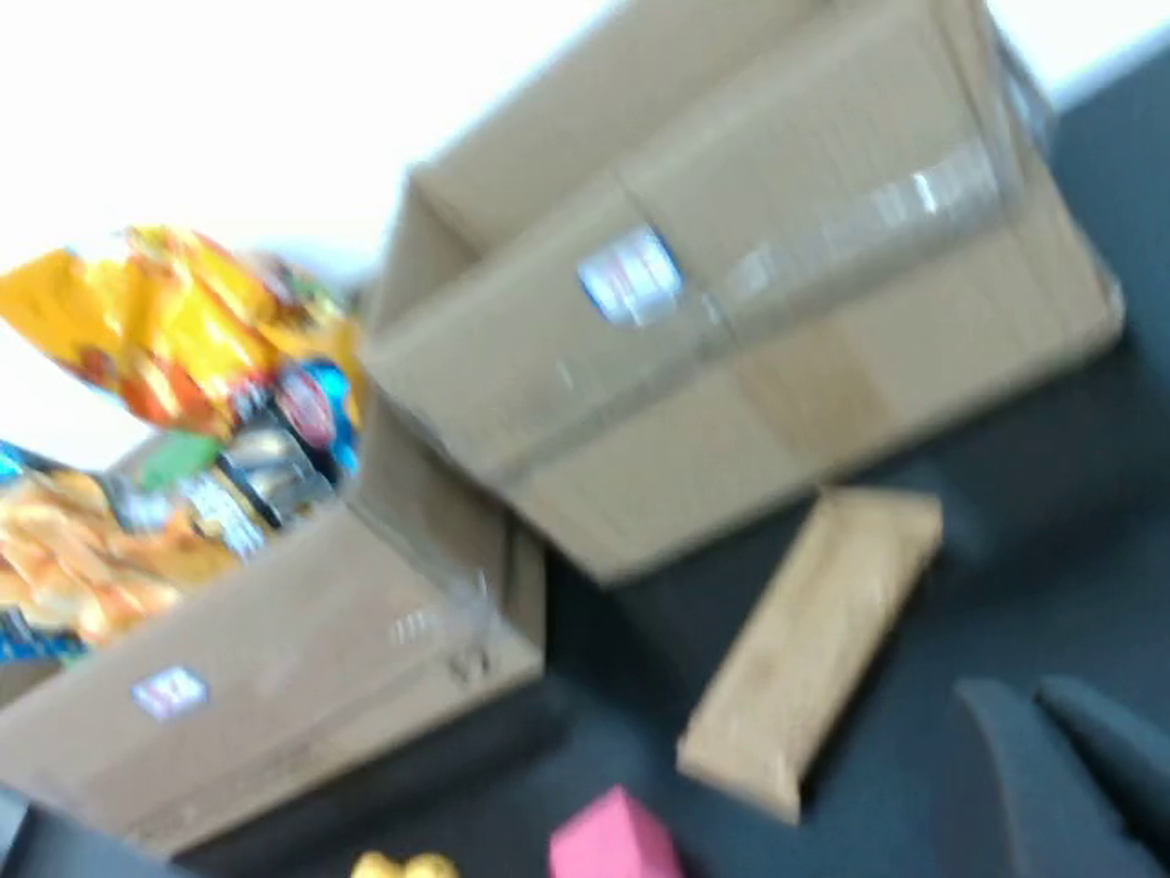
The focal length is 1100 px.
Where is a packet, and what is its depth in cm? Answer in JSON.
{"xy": [808, 644], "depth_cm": 43.1}
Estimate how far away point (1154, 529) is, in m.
0.377
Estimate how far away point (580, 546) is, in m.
0.542
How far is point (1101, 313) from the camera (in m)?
0.441
